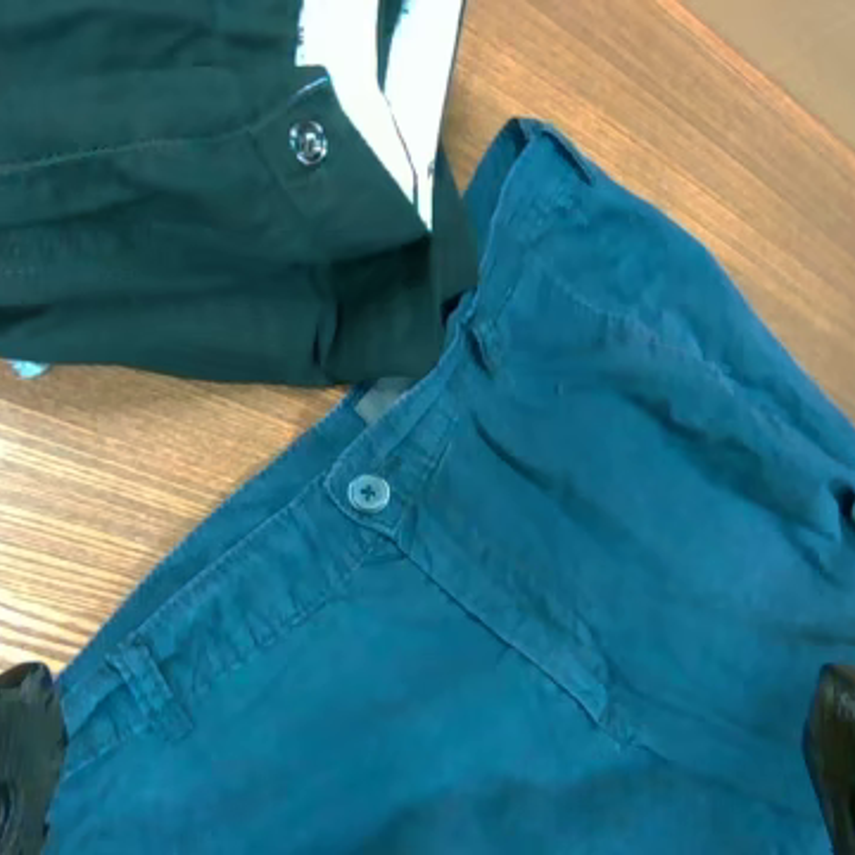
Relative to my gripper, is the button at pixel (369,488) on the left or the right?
Easy: left.

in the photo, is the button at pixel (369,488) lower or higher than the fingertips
In the photo, the button at pixel (369,488) appears higher than the fingertips.

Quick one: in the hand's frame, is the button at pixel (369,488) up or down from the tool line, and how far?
You'd move 9.3 cm down.

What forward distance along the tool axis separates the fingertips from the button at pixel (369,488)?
21.1 cm along the approach axis.

